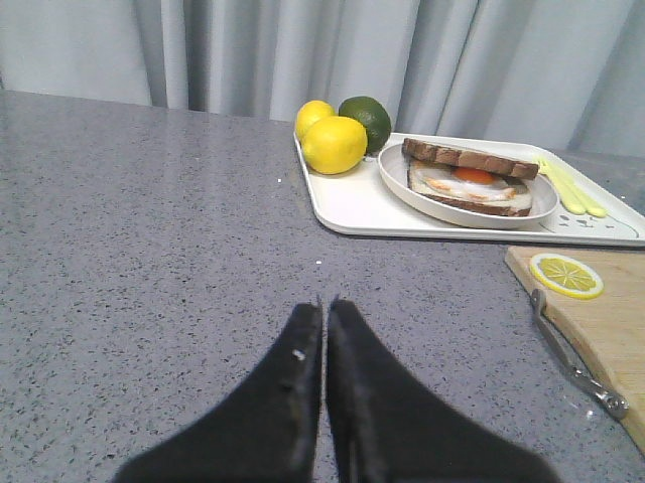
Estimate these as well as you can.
> Work out how long the sandwich located at x=471, y=180 is.
Approx. 13.4 centimeters.
